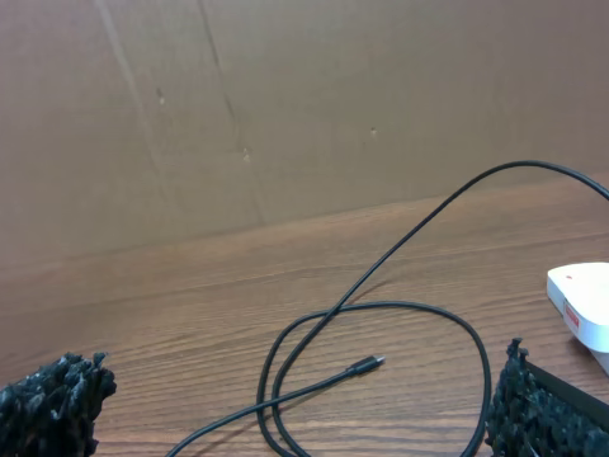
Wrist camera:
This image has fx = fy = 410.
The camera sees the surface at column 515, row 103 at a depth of 54.7 cm.
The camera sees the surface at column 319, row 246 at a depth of 55.5 cm.
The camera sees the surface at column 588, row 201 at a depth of 49.9 cm.
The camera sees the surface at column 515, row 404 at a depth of 8.8 cm.
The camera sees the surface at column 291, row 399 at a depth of 33.2 cm.
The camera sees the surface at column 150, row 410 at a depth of 35.6 cm.
